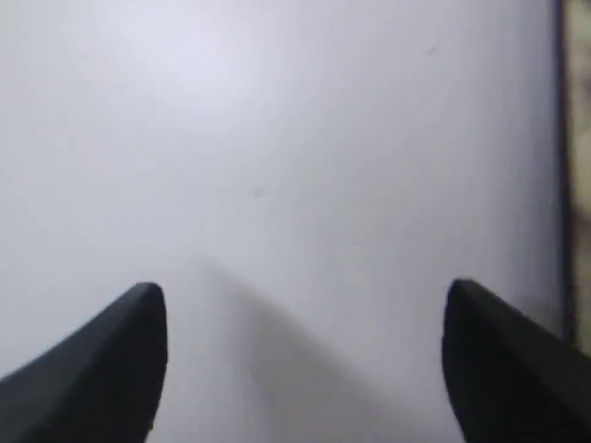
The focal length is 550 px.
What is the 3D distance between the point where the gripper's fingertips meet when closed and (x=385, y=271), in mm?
36

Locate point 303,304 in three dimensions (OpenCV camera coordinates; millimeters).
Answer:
(2, 23, 153)

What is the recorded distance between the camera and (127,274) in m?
0.156

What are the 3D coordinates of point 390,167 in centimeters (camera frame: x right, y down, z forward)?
(2.5, -1.4, 14.5)

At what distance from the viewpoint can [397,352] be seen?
153 millimetres

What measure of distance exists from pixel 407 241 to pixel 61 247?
96 mm

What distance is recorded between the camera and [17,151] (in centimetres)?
15.3

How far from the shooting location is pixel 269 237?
15.1 cm

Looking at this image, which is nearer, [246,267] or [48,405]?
[48,405]

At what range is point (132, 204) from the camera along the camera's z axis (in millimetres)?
152

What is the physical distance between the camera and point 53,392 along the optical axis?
76 mm

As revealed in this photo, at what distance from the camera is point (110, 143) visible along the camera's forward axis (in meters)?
0.150

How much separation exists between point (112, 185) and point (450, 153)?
0.298 feet

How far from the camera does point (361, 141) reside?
144 millimetres

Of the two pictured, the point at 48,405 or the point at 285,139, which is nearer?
the point at 48,405

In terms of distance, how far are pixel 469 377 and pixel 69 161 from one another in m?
0.113

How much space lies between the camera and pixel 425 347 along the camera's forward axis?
15.2cm

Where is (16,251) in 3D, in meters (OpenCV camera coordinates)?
(-0.078, 0.008, 0.156)

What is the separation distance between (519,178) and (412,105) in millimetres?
33

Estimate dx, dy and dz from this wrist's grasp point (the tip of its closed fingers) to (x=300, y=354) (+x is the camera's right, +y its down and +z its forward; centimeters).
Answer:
(-0.1, 1.4, 3.3)

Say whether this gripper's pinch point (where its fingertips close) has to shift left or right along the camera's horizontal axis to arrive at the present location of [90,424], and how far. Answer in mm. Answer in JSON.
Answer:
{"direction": "left", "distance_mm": 32}

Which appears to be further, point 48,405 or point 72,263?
point 72,263

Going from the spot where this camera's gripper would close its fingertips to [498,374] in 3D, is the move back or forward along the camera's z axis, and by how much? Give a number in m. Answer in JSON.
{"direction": "back", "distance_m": 0.029}

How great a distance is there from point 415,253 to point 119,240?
0.265 ft

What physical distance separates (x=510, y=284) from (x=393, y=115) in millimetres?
54
